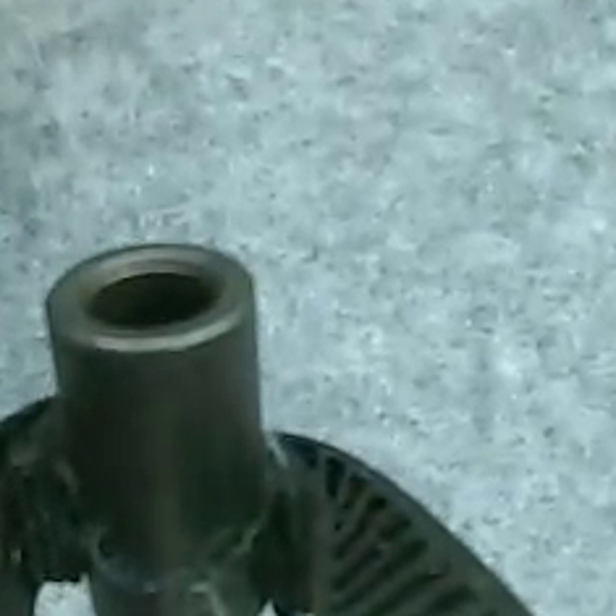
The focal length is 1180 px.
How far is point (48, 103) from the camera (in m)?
0.174
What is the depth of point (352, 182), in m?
0.172
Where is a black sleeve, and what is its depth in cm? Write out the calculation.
Pixel: (150, 407)
Endpoints: (66, 460), (266, 437)
Span in the image = √((266 - 66)² + (460 - 437)²) = 201 px
Real span ≈ 1.9 cm
Depth = focal length · real span / span in the image = 1180 · 1.9 / 201 = 11.2 cm
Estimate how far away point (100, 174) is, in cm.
17.2
